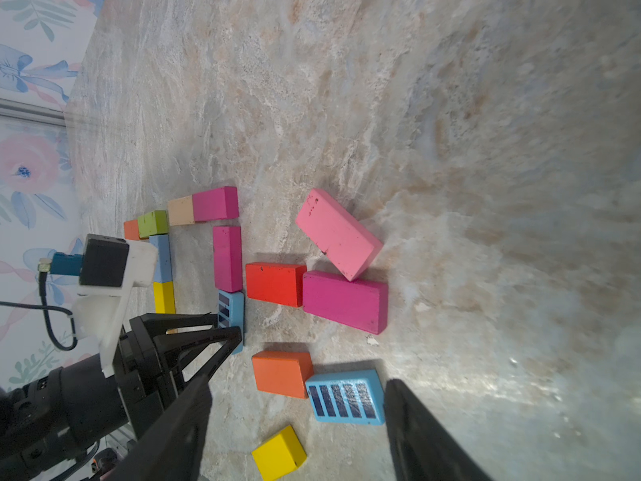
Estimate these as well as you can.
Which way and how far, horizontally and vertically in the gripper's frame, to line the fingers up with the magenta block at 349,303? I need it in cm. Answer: 3.1 centimetres right, 2.9 centimetres down
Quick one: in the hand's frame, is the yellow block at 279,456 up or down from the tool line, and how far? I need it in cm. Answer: 18.1 centimetres down
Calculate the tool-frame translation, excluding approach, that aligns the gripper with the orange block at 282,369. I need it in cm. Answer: 1.8 centimetres left, 10.6 centimetres down
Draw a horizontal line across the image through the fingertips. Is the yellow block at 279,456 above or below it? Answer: below
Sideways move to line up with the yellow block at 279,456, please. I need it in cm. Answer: 2.1 centimetres left
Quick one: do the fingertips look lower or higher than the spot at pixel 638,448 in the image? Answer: higher
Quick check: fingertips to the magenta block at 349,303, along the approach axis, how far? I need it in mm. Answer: about 83 millimetres
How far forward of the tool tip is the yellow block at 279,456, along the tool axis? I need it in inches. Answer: about 2.8 inches
